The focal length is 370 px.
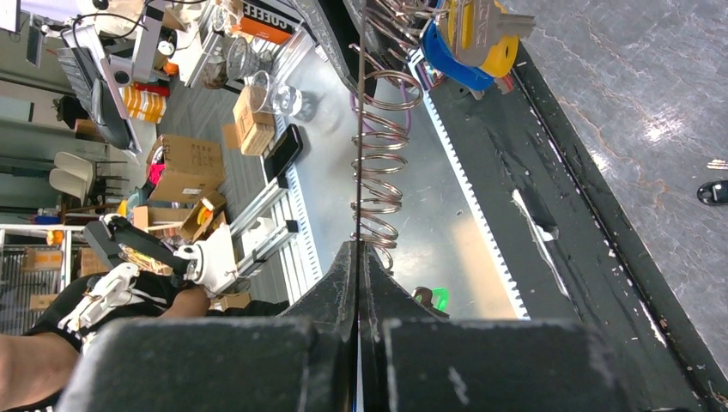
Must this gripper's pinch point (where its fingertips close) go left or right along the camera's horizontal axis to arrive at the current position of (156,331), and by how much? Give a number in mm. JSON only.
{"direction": "left", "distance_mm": 17}

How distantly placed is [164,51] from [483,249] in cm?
122.9

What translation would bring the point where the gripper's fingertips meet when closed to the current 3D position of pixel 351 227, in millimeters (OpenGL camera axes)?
(-18, -20, -521)

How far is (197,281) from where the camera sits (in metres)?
0.929

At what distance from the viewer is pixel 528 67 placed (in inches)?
18.39

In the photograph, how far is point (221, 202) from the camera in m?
2.849

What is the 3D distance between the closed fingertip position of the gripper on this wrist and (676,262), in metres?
0.361

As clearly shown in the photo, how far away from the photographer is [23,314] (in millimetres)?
2664

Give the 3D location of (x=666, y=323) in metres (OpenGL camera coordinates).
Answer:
(0.293, -0.112, -0.353)

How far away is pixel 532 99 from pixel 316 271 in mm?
484

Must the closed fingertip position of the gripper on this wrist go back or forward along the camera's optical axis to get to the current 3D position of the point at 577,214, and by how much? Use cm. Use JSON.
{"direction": "forward", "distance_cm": 26.0}

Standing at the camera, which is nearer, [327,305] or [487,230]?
[327,305]

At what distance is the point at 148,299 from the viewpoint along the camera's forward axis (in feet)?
2.798

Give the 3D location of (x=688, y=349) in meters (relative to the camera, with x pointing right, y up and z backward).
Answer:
(0.302, -0.133, -0.340)

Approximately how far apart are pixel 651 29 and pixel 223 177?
2.944 metres

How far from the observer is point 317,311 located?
0.082 m

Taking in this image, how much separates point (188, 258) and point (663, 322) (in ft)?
2.984

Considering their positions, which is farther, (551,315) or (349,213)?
(349,213)

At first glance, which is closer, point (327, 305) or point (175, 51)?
point (327, 305)

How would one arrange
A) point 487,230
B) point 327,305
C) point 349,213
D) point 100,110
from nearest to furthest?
1. point 327,305
2. point 487,230
3. point 100,110
4. point 349,213

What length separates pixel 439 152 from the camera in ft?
1.793

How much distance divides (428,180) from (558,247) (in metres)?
0.203

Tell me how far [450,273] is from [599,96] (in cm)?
28.0

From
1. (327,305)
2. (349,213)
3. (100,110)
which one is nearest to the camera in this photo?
(327,305)

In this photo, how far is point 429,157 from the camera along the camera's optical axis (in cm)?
55.8

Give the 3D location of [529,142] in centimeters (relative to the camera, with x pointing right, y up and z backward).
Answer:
(20.5, 7.9, -45.3)

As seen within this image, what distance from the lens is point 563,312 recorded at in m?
0.412
